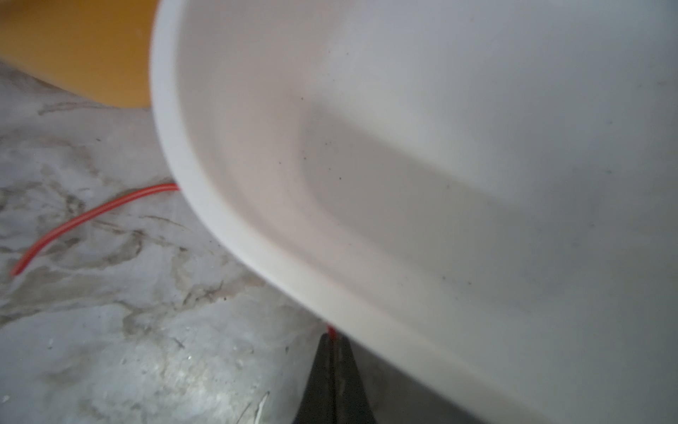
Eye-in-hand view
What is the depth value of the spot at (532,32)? 11.5 centimeters
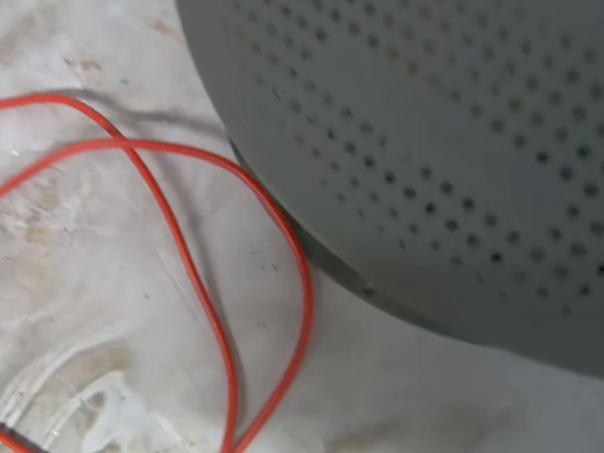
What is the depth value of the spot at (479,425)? 15.9 centimeters
